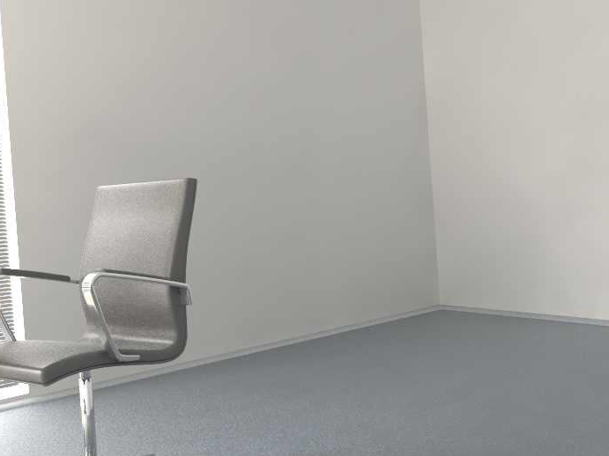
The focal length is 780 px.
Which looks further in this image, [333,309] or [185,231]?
[333,309]

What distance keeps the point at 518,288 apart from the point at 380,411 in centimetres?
230

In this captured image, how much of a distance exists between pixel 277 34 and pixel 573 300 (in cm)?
256

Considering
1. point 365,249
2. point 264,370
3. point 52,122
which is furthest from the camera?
point 365,249

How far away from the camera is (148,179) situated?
4393 mm

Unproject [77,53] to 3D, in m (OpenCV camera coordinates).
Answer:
(-1.20, -0.93, 4.14)

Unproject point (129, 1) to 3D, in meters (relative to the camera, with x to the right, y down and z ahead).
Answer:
(-0.97, -1.26, 4.32)

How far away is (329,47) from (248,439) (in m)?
2.96

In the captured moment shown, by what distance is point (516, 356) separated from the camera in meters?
4.21

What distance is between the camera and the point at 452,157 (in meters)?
5.69

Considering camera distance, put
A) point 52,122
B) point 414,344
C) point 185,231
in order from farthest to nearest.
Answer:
point 414,344, point 52,122, point 185,231

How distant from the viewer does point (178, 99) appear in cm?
451

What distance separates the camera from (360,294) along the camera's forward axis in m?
5.41

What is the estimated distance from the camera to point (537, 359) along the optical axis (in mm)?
4099

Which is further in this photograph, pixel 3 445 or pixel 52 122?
pixel 52 122

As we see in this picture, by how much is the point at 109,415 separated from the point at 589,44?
3.51m

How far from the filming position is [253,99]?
4.85m

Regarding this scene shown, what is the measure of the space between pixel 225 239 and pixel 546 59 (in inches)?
93.4

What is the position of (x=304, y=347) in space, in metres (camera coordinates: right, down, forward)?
(0.00, 0.74, 4.86)

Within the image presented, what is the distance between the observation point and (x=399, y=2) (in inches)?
223

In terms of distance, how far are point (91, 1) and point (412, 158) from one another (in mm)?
2585

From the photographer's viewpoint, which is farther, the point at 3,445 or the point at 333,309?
the point at 333,309

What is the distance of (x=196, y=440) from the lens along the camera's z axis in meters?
3.18
